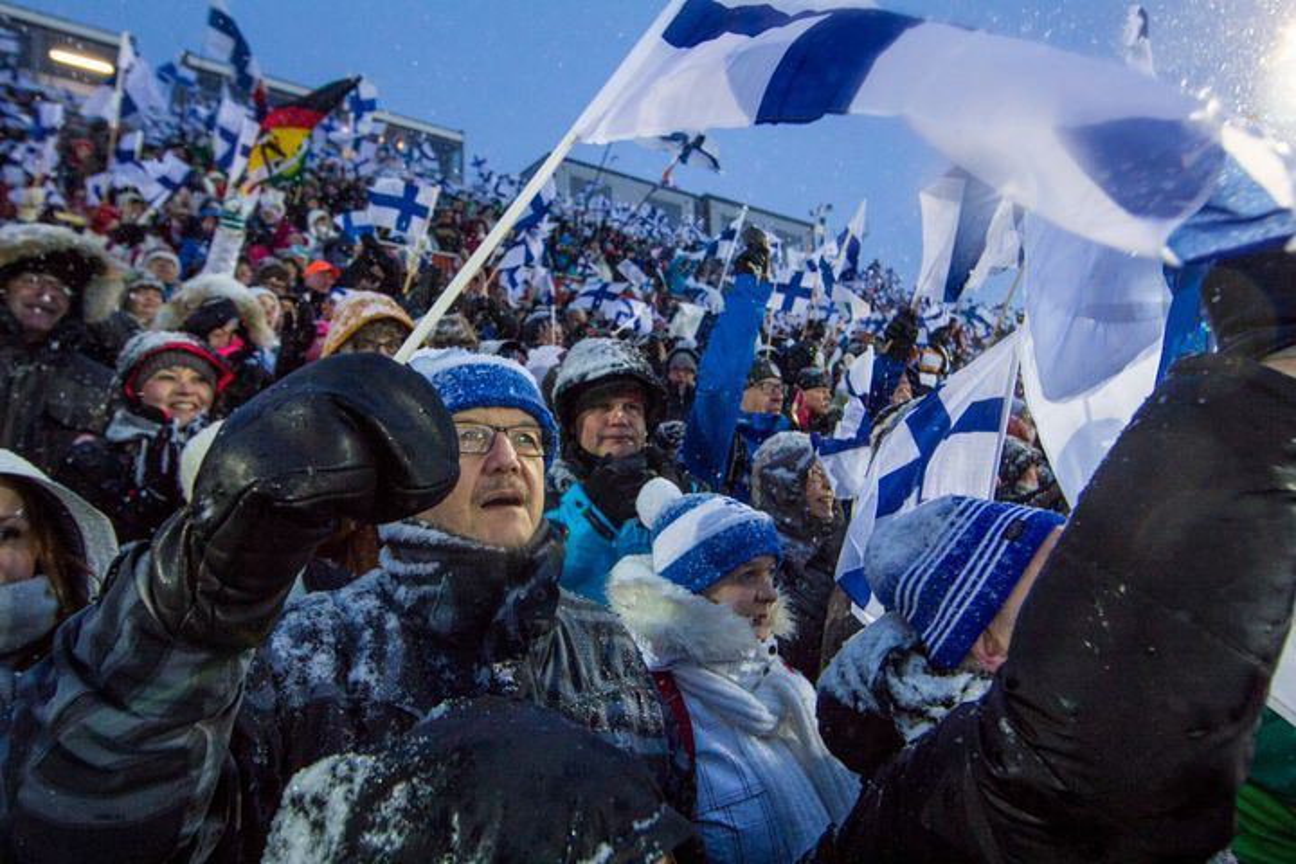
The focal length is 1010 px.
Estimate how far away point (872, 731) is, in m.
0.962
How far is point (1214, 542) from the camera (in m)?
0.582
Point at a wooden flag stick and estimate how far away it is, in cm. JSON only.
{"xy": [486, 247], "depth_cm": 109.1}
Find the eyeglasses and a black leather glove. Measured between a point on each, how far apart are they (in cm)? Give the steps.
Eyeglasses: at (488, 432), depth ≈ 129.6 cm
Black leather glove: at (299, 492), depth ≈ 70.2 cm
Difference across the image ≈ 5.5 cm
Depth difference = 129.6 − 70.2 = 59.4 cm
Distance = √(difference across the image² + depth difference²) = √(5.5² + 59.4²) = 59.7 cm
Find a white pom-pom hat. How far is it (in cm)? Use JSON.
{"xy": [702, 535], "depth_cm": 148.7}
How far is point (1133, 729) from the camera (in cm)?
58.3
